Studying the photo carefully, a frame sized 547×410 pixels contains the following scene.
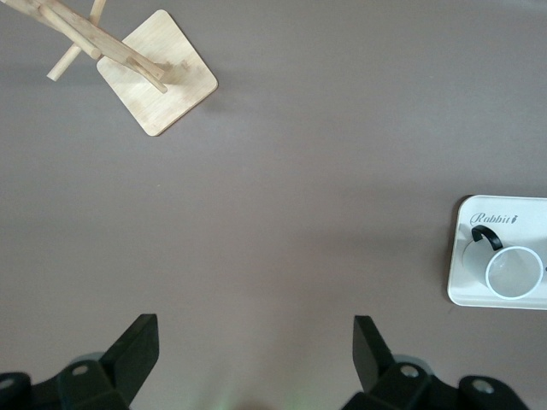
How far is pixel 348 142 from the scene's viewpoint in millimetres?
607

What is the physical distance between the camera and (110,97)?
1.976 ft

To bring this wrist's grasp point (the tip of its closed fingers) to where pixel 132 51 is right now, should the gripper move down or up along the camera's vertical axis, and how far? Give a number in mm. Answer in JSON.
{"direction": "up", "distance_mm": 281}

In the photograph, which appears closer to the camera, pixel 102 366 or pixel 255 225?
pixel 102 366

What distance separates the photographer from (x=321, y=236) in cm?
63.9

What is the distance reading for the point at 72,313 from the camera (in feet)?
2.23

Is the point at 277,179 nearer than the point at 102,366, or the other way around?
the point at 102,366

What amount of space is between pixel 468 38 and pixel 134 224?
696 millimetres

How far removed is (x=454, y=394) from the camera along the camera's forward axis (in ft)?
0.33

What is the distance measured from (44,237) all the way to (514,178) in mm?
912

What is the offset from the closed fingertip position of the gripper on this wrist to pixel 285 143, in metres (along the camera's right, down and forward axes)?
(0.028, -0.181, 0.446)

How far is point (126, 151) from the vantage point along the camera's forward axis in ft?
2.03

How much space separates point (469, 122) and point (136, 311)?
740 mm

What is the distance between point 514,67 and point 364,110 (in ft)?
0.88

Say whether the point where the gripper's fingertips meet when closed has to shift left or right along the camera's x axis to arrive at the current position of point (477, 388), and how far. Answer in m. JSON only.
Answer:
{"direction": "right", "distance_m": 0.068}

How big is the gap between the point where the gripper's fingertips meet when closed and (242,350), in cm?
57.4

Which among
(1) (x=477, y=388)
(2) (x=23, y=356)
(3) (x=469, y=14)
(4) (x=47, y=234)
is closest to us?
(1) (x=477, y=388)

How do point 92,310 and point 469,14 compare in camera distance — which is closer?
point 469,14

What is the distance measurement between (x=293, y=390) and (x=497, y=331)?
17.21 inches

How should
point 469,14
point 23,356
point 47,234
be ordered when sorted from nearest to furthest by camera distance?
point 469,14
point 47,234
point 23,356

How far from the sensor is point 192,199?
2.073 feet

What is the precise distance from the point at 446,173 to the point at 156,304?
0.62 m

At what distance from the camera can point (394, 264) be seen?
0.65m

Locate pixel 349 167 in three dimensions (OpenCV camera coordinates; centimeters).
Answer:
(13.7, -7.6, 61.5)

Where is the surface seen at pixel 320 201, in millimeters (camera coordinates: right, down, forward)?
(84, -14, 627)

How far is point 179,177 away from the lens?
2.050 ft

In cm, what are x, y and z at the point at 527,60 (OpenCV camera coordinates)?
(44.0, -26.0, 57.5)
